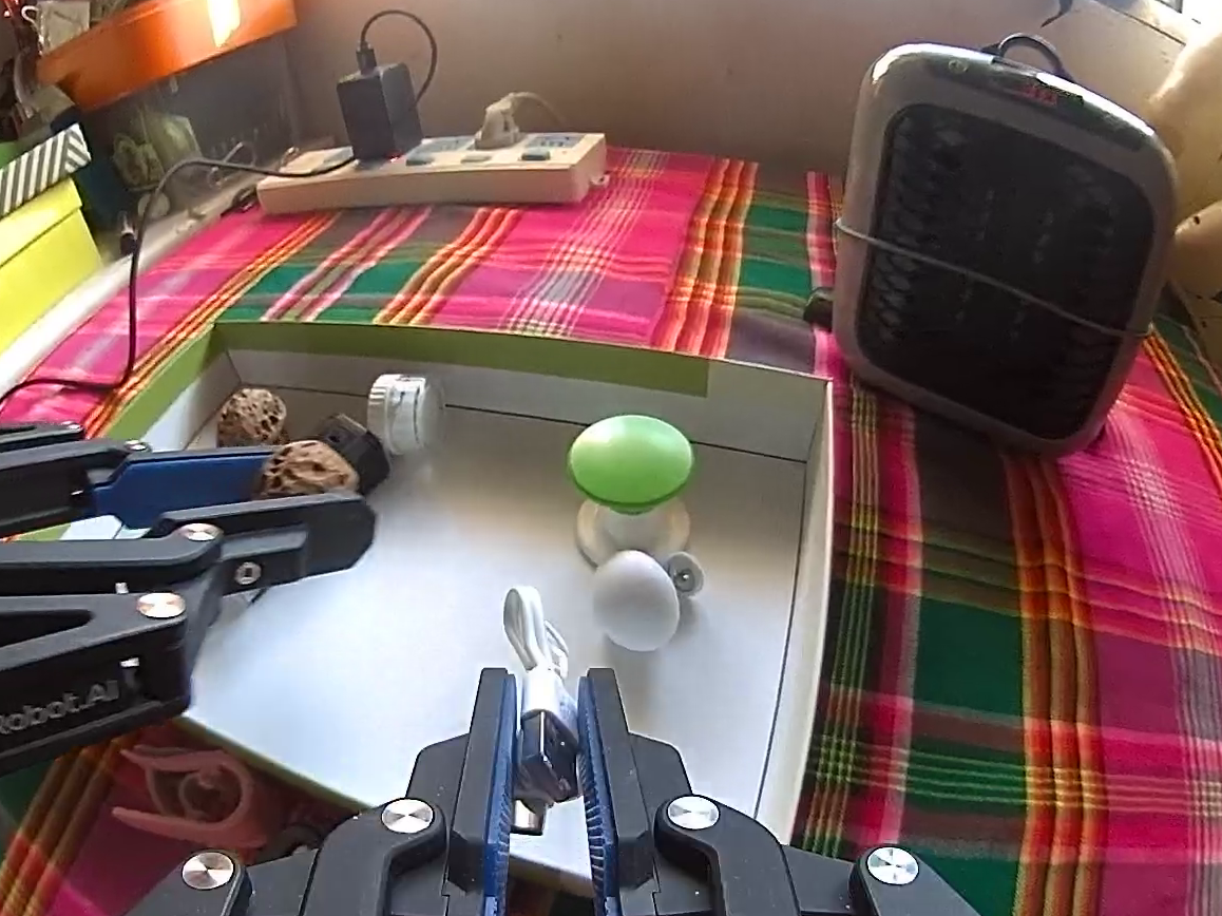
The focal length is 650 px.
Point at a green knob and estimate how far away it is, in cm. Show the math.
Pixel: (628, 462)
Edge pixels: (569, 463), (692, 463)
Size in the image = 692 − 569 = 123 px
Real size ≈ 3.2 cm
Distance = focal length × real size ÷ size in the image = 650 × 3.2 ÷ 123 = 16.9 cm
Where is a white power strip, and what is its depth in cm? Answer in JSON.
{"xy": [546, 167], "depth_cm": 34.3}
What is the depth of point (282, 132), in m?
0.54
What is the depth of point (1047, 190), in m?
0.13
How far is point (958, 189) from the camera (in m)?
0.15
